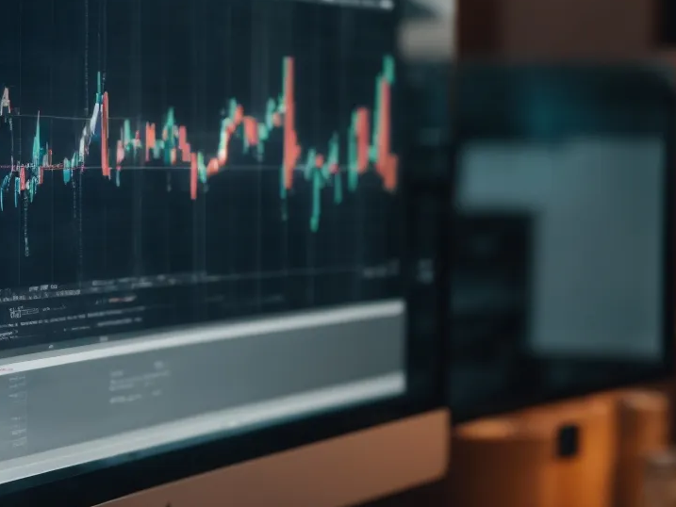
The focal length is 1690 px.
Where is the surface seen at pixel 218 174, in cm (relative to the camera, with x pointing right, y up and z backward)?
(-8, 5, -121)

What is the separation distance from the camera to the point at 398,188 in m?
1.42

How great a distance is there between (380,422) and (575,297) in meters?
0.61

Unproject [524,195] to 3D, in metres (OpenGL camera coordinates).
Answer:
(0.22, 0.07, -1.97)

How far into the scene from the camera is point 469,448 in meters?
1.69

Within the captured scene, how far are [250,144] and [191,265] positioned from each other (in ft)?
0.36

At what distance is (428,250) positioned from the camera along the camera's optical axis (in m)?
1.46

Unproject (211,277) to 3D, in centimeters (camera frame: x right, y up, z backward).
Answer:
(-9, -2, -121)

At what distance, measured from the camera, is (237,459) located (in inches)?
48.2

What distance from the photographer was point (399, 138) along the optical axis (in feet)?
4.65

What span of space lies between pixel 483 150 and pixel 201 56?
0.83 m

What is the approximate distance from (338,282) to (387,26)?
214 mm

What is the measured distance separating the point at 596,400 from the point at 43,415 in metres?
0.90

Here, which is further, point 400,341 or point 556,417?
point 556,417

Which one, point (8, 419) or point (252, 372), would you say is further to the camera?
point (252, 372)

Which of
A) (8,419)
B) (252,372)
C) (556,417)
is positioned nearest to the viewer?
(8,419)

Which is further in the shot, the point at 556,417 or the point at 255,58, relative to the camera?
the point at 556,417

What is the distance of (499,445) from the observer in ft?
5.52

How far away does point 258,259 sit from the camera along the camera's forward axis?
1.26 meters

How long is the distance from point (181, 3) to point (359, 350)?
33cm

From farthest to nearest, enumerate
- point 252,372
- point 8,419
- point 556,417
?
1. point 556,417
2. point 252,372
3. point 8,419

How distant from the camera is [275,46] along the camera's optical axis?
49.7 inches

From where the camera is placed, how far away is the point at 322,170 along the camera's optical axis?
1324 millimetres
